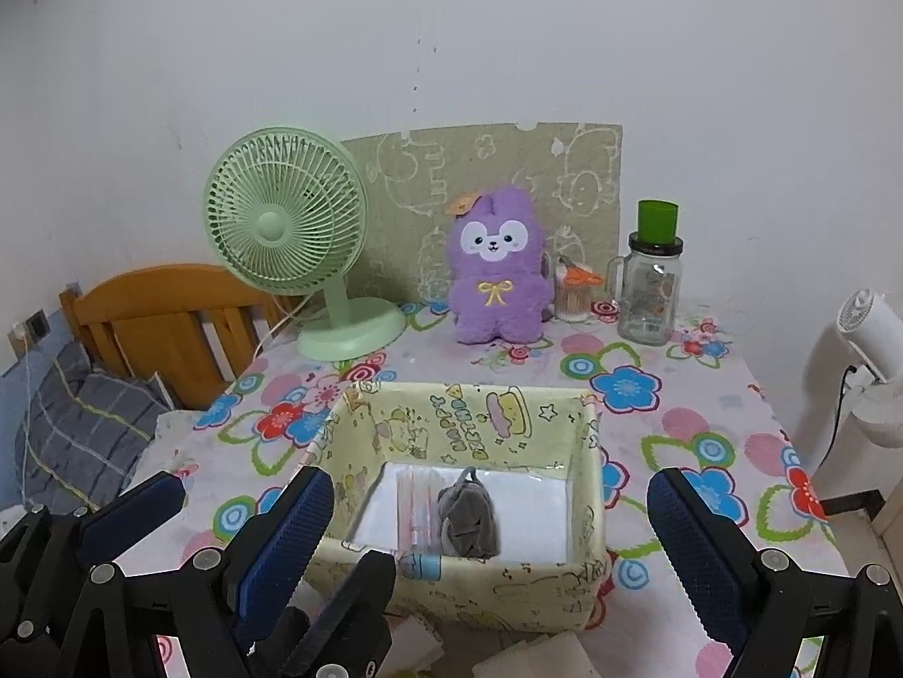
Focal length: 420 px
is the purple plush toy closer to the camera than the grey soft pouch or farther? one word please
farther
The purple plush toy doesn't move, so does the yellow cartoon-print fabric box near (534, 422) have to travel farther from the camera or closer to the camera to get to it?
farther
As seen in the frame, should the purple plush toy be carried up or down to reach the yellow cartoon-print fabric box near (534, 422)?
down
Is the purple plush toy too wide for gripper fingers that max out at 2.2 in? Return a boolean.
True
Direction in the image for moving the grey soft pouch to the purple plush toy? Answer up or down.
up
